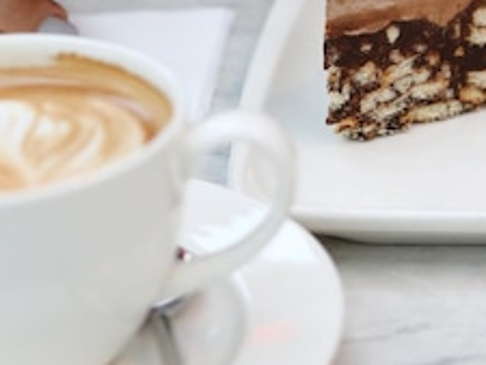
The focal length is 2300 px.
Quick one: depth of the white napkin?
Depth: 28.7 inches.
